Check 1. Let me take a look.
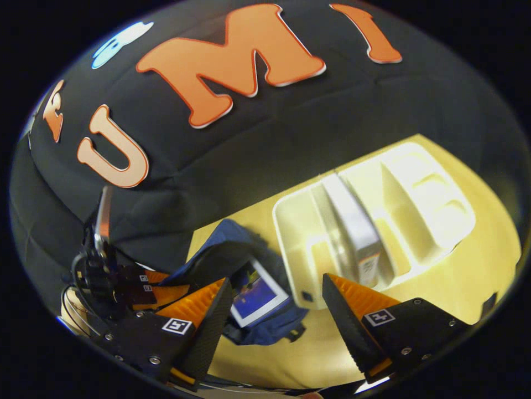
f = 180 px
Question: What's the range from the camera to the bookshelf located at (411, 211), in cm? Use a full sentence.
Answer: The bookshelf located at (411, 211) is at a depth of 25.0cm.

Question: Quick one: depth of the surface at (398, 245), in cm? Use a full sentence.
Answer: The surface at (398, 245) sits 32.4cm from the camera.

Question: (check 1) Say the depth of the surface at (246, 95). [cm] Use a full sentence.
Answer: The camera sees the surface at (246, 95) at a depth of 32.9cm.

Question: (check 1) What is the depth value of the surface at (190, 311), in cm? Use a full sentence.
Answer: The depth of the surface at (190, 311) is 8.2cm.

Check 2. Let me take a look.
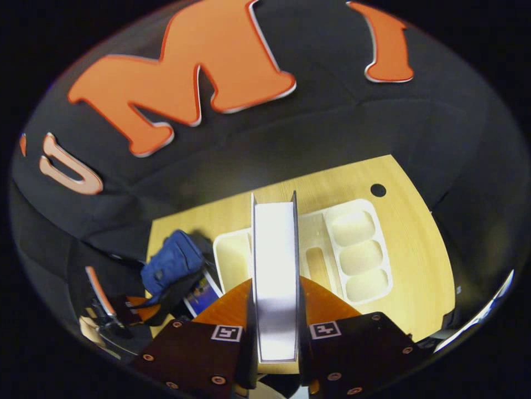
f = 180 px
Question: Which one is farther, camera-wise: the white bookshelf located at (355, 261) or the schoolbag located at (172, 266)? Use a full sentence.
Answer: Of the two, the white bookshelf located at (355, 261) and the schoolbag located at (172, 266), the farther is the schoolbag.

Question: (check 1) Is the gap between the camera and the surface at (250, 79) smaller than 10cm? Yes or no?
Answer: No

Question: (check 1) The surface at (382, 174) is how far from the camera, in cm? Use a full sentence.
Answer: The surface at (382, 174) has a depth from the camera of 30.7cm.

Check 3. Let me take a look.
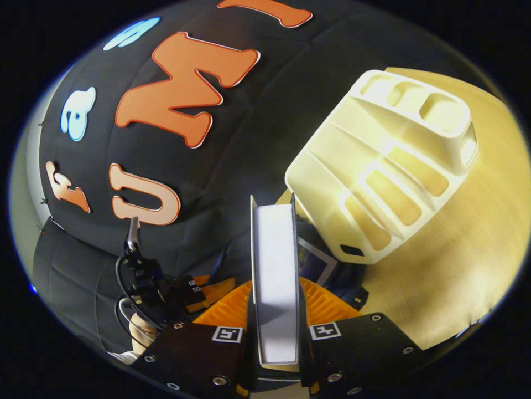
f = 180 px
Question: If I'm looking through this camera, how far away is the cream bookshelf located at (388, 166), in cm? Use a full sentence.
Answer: Measured from the camera, the cream bookshelf located at (388, 166) is 34.1cm away.

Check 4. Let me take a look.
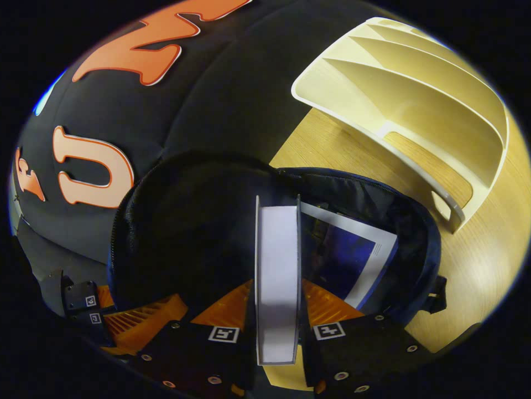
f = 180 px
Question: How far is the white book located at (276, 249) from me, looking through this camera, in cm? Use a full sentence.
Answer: The white book located at (276, 249) is at a depth of 12.6cm.

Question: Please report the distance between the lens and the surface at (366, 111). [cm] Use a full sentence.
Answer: Along the camera's viewing axis, the surface at (366, 111) is 21.1cm out.

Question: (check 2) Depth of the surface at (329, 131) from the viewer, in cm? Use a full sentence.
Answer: Seen from the camera, the surface at (329, 131) lies at a depth of 37.1cm.

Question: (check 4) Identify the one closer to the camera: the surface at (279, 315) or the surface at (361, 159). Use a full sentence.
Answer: Weighing the surface at (279, 315) against the surface at (361, 159) for camera distance, the nearer is the surface at (279, 315).

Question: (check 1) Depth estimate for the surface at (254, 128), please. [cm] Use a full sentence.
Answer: The scene depth at the surface at (254, 128) is 40.9cm.

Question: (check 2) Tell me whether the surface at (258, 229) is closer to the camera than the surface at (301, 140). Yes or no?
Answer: Yes

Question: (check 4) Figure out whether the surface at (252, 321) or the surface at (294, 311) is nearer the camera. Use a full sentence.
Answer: For the surface at (294, 311) versus the surface at (252, 321), closer to the camera is the surface at (252, 321).

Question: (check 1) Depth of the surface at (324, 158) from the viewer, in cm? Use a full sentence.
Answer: The depth of the surface at (324, 158) is 53.7cm.

